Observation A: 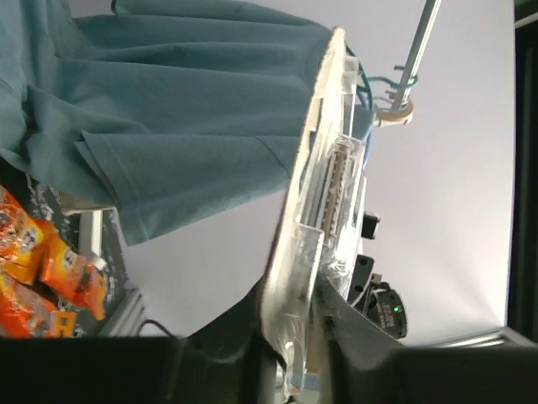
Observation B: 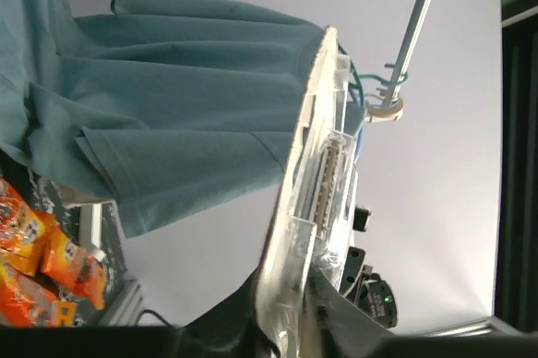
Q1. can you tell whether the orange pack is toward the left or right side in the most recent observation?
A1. left

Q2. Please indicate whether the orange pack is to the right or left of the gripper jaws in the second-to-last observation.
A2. left

